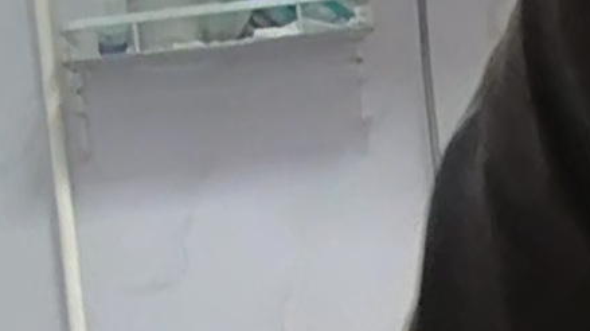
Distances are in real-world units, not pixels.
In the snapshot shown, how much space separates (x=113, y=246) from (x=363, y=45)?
42.5 centimetres

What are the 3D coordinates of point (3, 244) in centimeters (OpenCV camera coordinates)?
(-43.6, 11.8, 130.5)

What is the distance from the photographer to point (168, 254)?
1153mm

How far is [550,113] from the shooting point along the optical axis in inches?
11.54

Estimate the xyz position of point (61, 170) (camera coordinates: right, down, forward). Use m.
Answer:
(-0.311, 0.006, 1.163)

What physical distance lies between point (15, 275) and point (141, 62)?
50.9 cm

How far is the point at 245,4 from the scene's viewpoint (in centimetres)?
107.2

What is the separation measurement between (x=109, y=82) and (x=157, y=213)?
176 millimetres

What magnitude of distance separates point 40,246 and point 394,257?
577 mm

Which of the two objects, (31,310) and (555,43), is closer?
(555,43)

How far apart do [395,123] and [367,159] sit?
0.065 meters

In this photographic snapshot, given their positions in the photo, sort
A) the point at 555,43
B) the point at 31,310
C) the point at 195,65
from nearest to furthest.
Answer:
the point at 555,43 < the point at 195,65 < the point at 31,310

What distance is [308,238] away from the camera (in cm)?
122.9

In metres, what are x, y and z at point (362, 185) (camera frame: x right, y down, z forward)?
(0.094, 0.027, 1.244)

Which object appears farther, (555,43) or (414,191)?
(414,191)

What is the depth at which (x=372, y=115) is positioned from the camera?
122.0 centimetres

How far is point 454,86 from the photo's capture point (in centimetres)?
125.4

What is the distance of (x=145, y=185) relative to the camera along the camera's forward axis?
1.099 meters

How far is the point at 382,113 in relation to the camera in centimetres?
122.9

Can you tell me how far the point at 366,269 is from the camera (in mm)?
1276

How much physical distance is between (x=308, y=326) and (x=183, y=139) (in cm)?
35.0

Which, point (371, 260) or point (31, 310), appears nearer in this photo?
point (371, 260)

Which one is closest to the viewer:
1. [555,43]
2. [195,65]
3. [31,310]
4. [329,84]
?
[555,43]
